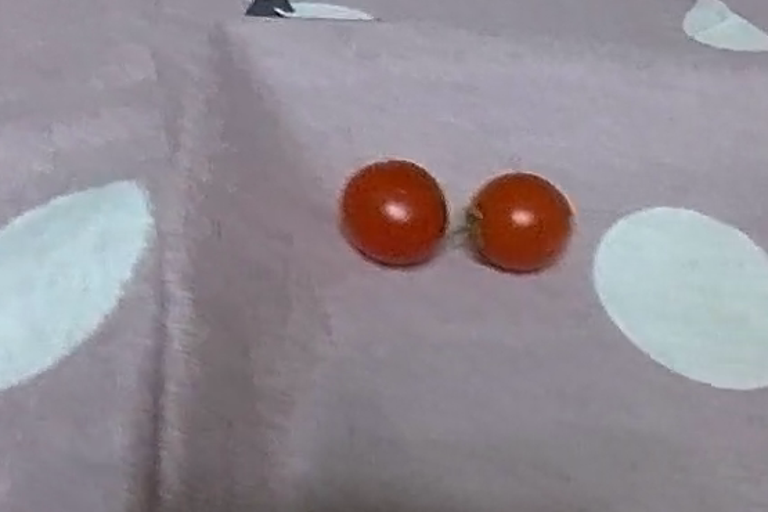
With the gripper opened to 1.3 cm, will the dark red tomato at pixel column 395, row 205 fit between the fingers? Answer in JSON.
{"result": false}
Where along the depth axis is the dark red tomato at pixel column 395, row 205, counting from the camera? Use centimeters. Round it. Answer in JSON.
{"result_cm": 22}
